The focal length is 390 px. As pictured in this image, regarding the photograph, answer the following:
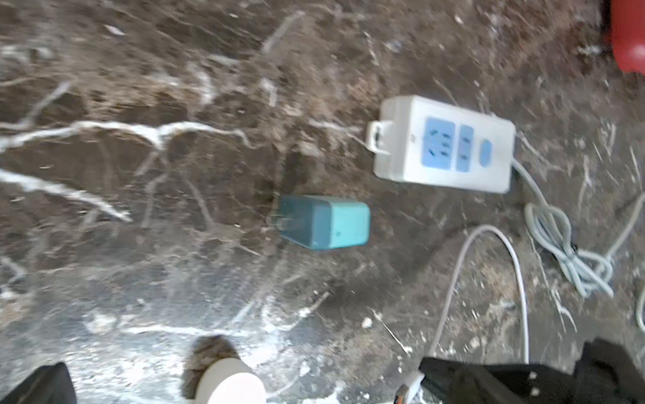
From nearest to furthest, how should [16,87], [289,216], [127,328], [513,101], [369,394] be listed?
[16,87]
[127,328]
[289,216]
[369,394]
[513,101]

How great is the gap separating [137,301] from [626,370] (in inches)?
10.46

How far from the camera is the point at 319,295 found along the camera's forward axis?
297mm

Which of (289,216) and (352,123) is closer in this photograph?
(289,216)

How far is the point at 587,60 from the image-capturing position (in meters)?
0.488

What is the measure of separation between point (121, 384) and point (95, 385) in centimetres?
1.4

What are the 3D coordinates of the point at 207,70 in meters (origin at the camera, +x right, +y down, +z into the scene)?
(-0.071, -0.075, 0.222)

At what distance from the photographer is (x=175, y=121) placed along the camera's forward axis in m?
0.215

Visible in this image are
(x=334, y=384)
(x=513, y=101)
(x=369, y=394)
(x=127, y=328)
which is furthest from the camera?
(x=513, y=101)

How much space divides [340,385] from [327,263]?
94 millimetres

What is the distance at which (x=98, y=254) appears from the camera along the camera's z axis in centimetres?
19.9

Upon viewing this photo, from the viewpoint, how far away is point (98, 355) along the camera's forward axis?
20.7 centimetres

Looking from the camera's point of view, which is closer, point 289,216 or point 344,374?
point 289,216

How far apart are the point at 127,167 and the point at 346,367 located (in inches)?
8.71

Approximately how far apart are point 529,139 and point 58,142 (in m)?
0.430

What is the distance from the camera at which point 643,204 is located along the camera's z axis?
2.018ft

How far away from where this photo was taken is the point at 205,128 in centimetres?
22.7

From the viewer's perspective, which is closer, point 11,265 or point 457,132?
point 11,265

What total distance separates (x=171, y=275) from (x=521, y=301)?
379 millimetres

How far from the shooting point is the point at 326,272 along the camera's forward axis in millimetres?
298

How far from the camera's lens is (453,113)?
0.312m

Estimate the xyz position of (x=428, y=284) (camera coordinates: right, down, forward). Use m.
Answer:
(0.089, 0.066, 0.368)

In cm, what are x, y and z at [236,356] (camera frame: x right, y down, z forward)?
(-5.9, 9.5, 26.1)
